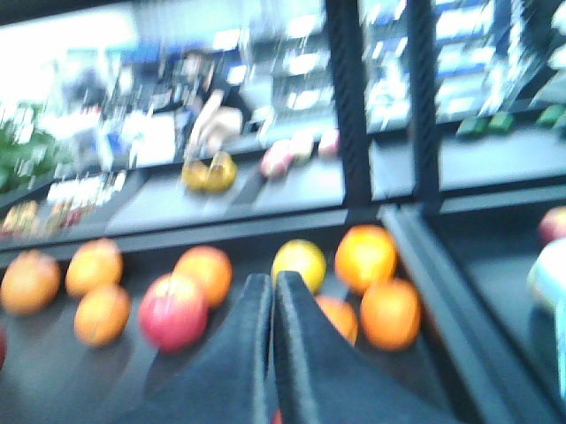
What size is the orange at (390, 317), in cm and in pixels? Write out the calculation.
True size ≈ 8.2 cm
Edge pixels: (390, 282), (390, 350)
Apparent size = 350 − 282 = 68 px
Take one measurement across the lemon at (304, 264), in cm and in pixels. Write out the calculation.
True size ≈ 8.1 cm
Edge pixels: (275, 256), (325, 271)
Apparent size = √((325 − 275)² + (271 − 256)²) = 52 px
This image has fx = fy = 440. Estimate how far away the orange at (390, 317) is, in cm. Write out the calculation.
Depth = focal length × true size ÷ apparent size = 440 × 8.2 ÷ 68 = 53.1 cm
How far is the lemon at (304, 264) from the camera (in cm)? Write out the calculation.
Depth = focal length × true size ÷ apparent size = 440 × 8.1 ÷ 52 = 68.5 cm
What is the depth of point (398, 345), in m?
0.532
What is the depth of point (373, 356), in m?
0.542
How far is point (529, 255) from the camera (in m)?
0.712
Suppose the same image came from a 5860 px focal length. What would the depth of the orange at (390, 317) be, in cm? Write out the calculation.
Depth = focal length × true size ÷ apparent size = 5860 × 8.2 ÷ 68 = 706.6 cm
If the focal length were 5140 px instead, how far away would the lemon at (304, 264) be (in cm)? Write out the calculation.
Depth = focal length × true size ÷ apparent size = 5140 × 8.1 ÷ 52 = 800.7 cm
